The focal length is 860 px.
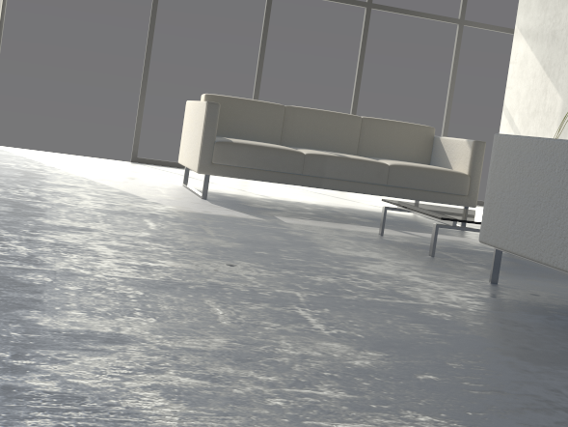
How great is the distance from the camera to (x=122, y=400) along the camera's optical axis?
149 cm

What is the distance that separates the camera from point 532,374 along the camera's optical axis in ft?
6.87

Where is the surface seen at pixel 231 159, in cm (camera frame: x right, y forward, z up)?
(-32, 518, 33)

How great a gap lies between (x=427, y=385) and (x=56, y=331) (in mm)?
801

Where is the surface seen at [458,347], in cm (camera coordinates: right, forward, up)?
(45, 226, -34)

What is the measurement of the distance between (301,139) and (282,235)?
199cm

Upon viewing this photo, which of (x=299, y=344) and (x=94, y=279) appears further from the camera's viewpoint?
(x=94, y=279)

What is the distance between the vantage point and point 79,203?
4.11m

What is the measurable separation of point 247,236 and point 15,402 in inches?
95.8

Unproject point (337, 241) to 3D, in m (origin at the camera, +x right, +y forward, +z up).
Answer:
(0.25, 4.07, -0.13)

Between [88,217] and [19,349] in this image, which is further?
[88,217]

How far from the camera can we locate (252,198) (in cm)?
572

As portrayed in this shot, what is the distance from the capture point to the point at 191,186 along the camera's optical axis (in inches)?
226

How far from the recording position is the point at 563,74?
6503 mm

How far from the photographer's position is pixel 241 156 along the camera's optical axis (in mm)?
5189

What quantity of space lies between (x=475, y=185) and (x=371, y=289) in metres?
2.92

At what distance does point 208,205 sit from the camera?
488 cm

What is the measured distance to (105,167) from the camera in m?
6.56

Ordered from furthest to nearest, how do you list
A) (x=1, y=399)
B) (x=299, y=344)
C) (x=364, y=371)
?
(x=299, y=344)
(x=364, y=371)
(x=1, y=399)

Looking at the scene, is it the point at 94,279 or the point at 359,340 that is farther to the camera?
the point at 94,279

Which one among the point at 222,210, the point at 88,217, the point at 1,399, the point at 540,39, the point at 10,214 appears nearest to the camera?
the point at 1,399

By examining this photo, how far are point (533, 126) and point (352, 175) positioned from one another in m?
2.17

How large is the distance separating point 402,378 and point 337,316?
0.54 m
